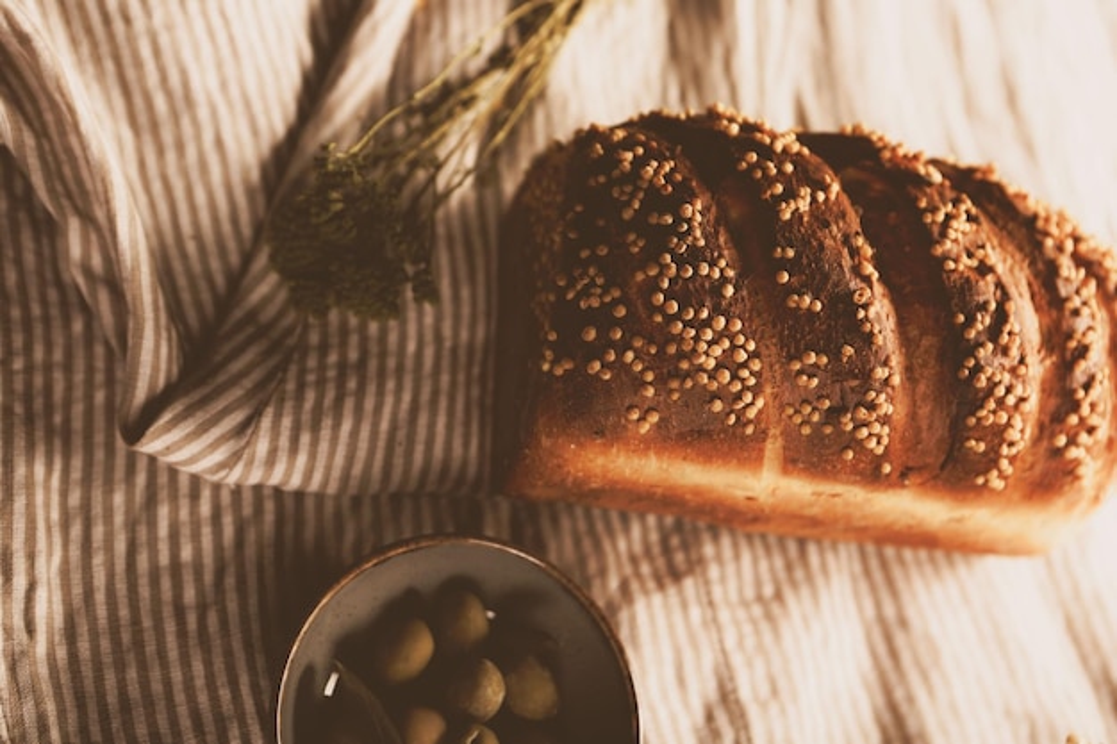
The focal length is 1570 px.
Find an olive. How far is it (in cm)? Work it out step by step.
Location: (402, 650)
Opposite edges: (384, 680), (420, 620)
Span in pixels = sqrt((420 - 384)^2 + (680 - 620)^2) = 70 px
Actual span: about 2.0 cm
Distance from the camera = focal length * actual span / span in pixels = 1570 * 2.0 / 70 = 44.9 cm
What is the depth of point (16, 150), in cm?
46.4
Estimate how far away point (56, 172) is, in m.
0.47
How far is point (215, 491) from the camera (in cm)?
48.3
